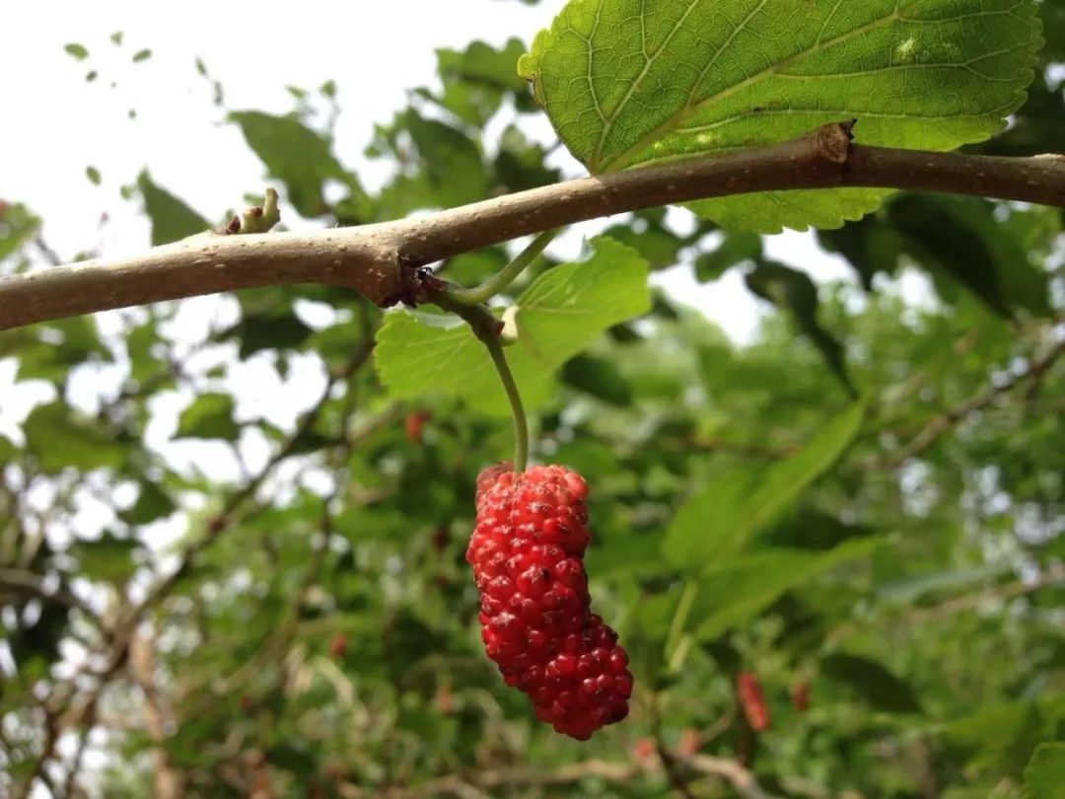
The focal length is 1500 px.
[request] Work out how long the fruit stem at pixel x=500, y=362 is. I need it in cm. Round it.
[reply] 2
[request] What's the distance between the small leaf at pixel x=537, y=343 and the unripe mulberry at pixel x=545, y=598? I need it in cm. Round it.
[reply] 4
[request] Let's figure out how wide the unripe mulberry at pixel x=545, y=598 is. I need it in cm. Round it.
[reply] 1
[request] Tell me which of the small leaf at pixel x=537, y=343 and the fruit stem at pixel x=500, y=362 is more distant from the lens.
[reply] small leaf
